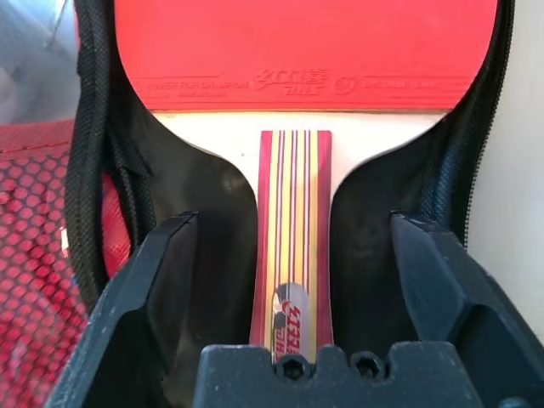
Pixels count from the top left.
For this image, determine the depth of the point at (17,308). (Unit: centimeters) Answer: 14.0 cm.
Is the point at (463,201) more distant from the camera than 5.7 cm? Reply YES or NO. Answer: YES.
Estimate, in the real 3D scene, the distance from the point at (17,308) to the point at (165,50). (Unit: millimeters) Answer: 123 mm.
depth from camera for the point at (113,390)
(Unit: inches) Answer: 2.7 in.
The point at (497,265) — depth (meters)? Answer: 0.122 m.
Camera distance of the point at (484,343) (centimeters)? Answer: 7.6 cm.
